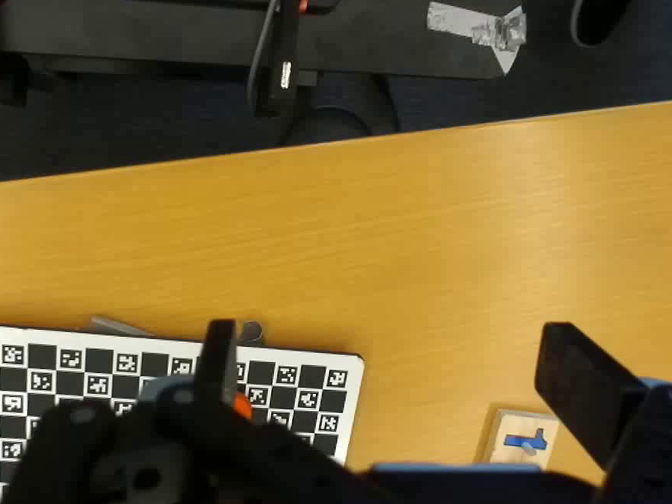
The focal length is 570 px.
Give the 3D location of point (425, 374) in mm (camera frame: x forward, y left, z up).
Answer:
(470, -72, -101)

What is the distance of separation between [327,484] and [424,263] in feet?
1.225

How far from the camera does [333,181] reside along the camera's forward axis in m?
0.423

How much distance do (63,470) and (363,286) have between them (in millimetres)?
362

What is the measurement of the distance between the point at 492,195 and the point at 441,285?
0.079 meters

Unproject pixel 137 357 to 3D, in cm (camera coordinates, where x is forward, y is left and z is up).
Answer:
(40.5, 14.6, -7.8)

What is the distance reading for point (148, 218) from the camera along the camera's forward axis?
1.319 ft

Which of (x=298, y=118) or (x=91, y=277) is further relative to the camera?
(x=298, y=118)

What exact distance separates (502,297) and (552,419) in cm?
11.7

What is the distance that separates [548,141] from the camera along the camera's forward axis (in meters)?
0.447

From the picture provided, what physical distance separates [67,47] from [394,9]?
25.3 centimetres

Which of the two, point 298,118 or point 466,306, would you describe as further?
point 298,118

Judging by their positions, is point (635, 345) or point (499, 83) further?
point (499, 83)

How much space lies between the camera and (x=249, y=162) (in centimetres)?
40.9

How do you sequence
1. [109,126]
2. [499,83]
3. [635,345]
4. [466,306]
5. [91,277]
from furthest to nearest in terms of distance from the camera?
[499,83], [109,126], [635,345], [466,306], [91,277]

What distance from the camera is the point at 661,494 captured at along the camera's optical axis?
8.6cm

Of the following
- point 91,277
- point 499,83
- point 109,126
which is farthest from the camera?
point 499,83

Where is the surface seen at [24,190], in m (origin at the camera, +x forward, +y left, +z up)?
(0.382, 0.220, 0.044)

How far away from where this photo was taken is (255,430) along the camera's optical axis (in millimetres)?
95

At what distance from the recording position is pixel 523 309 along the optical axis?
47.4 centimetres

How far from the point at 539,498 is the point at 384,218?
35.0 centimetres

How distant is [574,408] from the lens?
14.6 centimetres

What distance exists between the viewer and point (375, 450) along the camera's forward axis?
18.82 inches
